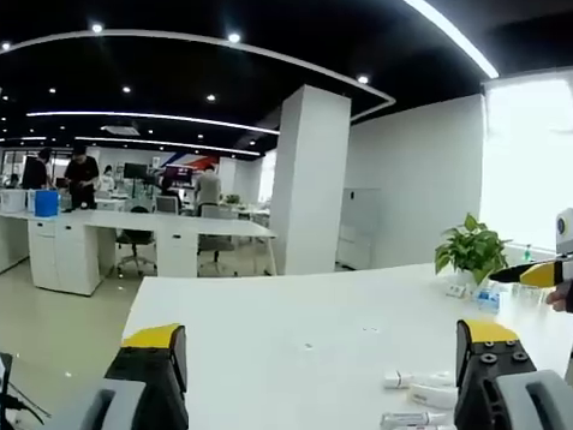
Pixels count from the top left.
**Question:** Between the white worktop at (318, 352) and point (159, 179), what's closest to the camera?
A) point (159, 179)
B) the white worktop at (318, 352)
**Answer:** B)

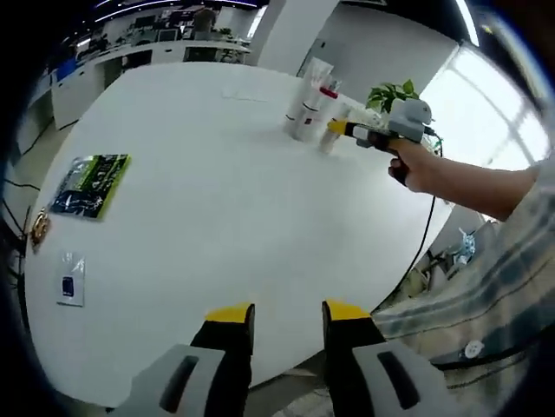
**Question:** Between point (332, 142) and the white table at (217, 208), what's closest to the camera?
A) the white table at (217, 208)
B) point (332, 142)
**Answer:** A)

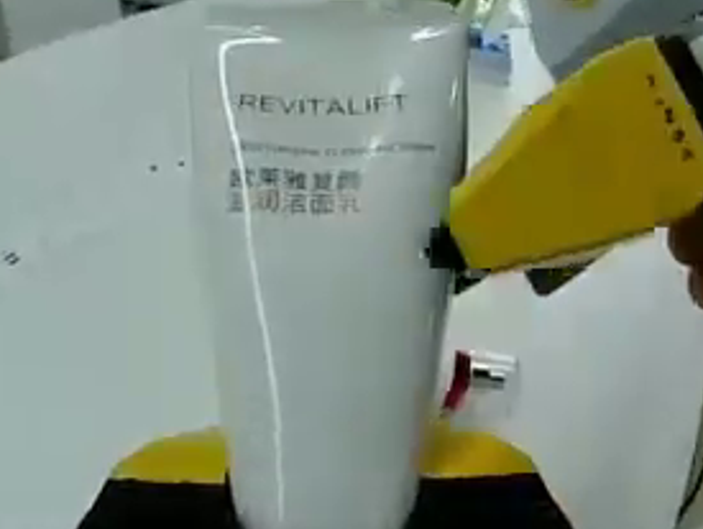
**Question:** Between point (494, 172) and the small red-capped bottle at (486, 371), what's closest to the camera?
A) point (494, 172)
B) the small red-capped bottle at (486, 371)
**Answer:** A)

